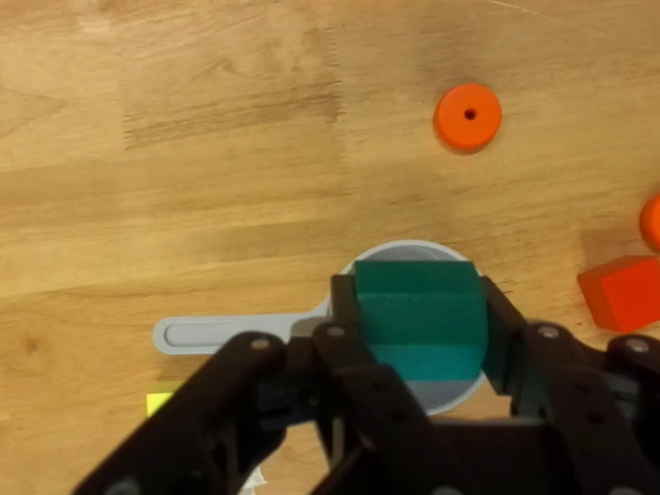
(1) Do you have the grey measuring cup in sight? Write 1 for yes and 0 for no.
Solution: 1
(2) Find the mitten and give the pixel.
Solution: no mitten in this image
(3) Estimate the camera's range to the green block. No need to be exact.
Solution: 15 cm
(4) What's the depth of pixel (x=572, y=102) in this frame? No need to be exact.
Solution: 30 cm
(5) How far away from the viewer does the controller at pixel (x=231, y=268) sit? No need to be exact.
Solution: not in frame
